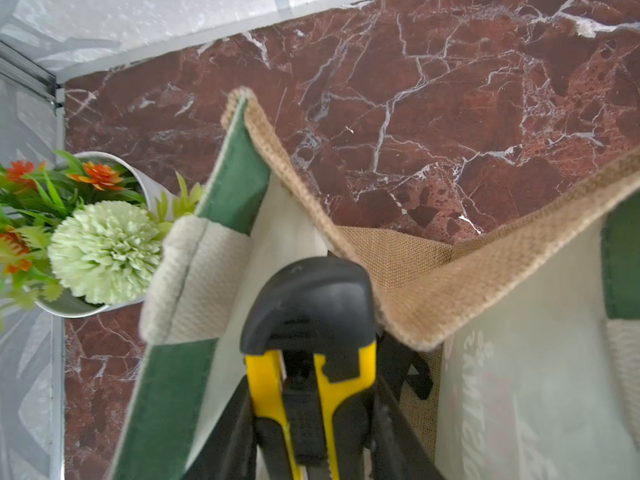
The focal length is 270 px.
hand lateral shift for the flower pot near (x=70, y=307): Left: 211 mm
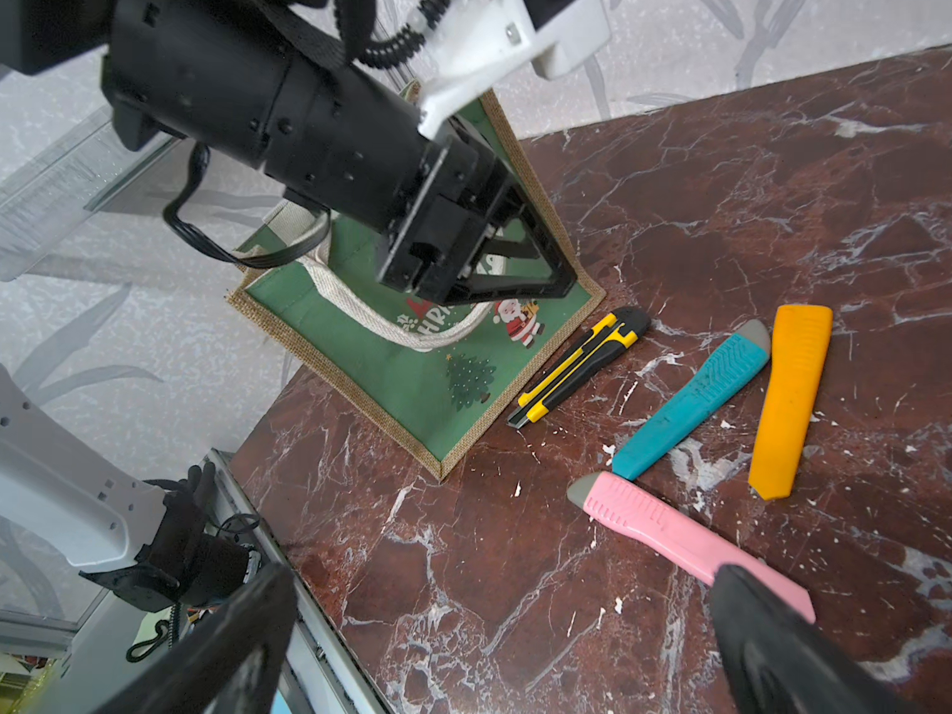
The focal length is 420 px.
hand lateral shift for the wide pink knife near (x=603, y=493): Right: 76 mm
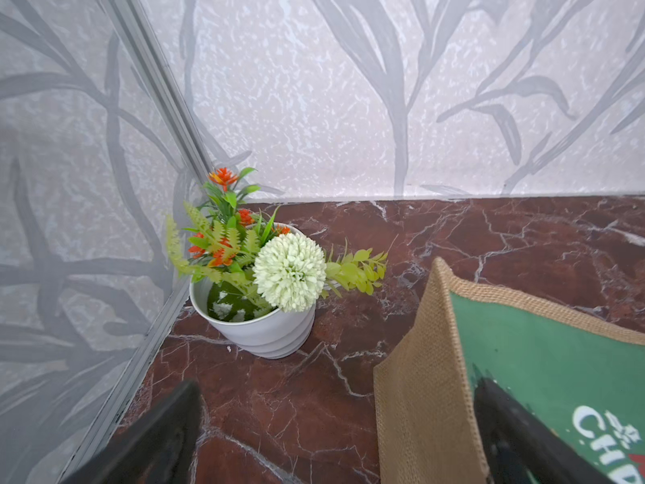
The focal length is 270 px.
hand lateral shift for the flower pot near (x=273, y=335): Left: 66 mm
